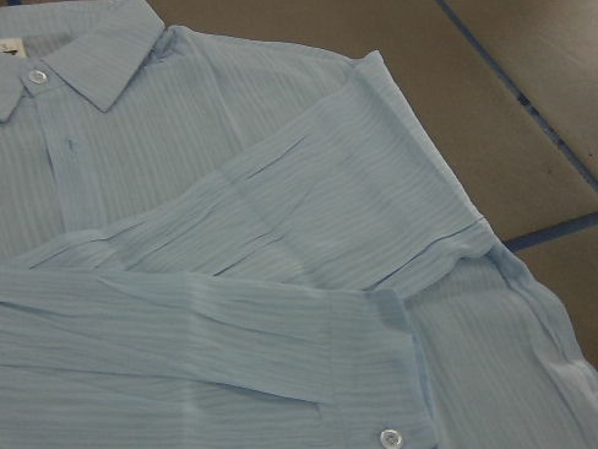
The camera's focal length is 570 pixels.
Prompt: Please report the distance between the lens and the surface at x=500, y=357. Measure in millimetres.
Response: Approximately 365 mm.

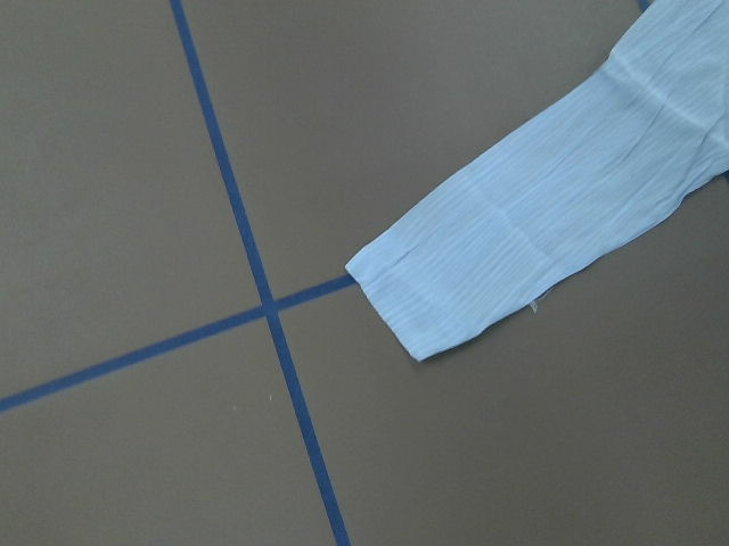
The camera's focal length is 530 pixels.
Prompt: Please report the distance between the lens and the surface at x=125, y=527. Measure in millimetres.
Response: Approximately 410 mm.

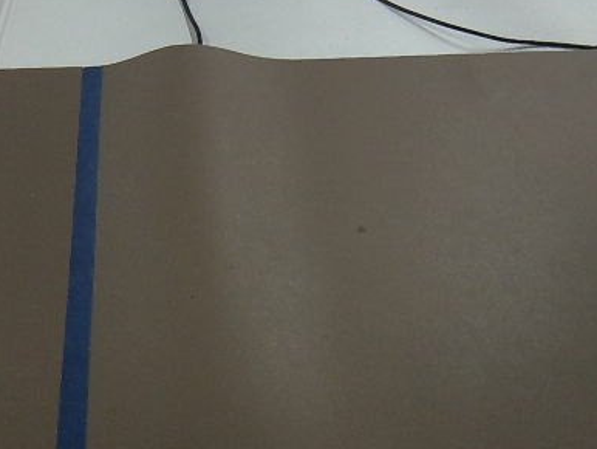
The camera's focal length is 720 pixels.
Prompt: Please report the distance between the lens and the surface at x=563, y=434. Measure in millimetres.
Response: Approximately 267 mm.

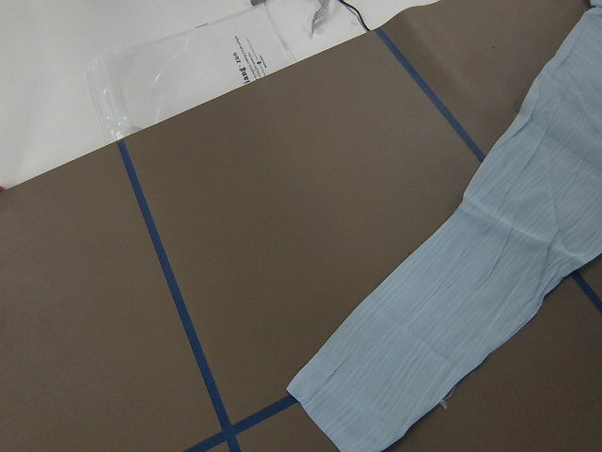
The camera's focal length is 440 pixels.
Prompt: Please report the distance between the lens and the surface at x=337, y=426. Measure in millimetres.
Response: Approximately 430 mm.

